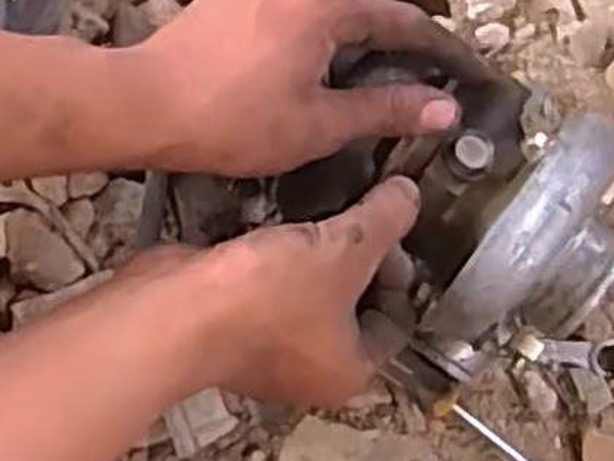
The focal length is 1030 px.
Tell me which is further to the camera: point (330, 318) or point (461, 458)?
point (461, 458)

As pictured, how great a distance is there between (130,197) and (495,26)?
0.227 meters

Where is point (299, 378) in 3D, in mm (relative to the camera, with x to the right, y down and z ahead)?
(-3, 58, 401)

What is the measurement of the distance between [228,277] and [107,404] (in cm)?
6.3

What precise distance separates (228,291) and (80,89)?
0.282ft

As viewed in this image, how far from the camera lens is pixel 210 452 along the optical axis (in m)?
0.533

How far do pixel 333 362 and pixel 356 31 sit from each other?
12.9 centimetres

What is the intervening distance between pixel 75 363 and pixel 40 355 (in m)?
0.012

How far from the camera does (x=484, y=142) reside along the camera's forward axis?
42.9cm

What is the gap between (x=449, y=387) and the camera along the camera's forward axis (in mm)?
512

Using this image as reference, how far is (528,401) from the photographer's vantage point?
0.532 metres

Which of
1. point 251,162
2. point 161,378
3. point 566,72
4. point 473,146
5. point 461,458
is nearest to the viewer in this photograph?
point 161,378

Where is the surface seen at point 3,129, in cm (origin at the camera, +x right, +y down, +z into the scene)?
(-9.9, -3.3, 34.6)

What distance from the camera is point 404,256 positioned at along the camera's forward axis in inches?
17.15

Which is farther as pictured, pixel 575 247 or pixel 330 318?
pixel 575 247

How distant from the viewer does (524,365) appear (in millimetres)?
514

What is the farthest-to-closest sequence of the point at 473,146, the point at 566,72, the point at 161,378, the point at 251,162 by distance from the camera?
the point at 566,72 → the point at 473,146 → the point at 251,162 → the point at 161,378

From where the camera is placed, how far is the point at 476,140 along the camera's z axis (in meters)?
0.429

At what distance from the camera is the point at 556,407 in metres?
0.525

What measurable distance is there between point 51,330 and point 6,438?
0.043 m

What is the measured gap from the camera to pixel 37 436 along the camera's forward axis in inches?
12.94

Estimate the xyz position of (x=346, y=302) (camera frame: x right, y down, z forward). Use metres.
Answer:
(0.015, 0.027, 0.390)

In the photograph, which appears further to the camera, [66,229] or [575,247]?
[66,229]
